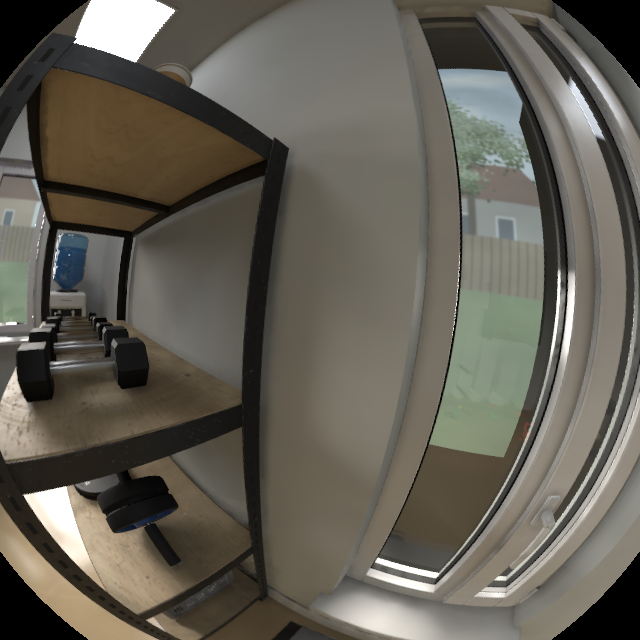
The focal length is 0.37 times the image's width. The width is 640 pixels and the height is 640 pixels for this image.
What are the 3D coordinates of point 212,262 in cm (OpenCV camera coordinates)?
(-21.5, -11.5, 43.5)

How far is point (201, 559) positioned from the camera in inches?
10.79

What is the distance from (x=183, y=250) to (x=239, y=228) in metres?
0.223

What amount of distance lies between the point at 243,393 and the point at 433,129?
0.533 metres

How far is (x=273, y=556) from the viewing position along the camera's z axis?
39.4 cm

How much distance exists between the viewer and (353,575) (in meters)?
0.369

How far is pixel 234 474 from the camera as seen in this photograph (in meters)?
0.429

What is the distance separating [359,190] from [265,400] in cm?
34.2

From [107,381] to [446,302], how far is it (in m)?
0.538

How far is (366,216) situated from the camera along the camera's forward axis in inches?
10.76

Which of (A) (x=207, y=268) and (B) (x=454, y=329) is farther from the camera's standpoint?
(A) (x=207, y=268)

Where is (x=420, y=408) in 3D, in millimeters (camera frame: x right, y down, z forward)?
(152, 134, 322)

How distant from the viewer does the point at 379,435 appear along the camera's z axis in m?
0.269

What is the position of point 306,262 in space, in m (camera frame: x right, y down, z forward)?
(-0.018, -0.079, 0.319)

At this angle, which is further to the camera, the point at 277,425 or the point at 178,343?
the point at 178,343

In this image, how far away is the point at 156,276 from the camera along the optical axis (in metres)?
0.603

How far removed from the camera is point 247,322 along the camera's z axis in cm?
30.9

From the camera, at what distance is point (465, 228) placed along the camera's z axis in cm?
162.4

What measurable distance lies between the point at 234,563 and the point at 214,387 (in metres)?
0.429

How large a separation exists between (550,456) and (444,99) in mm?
675

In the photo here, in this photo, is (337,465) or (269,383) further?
(269,383)
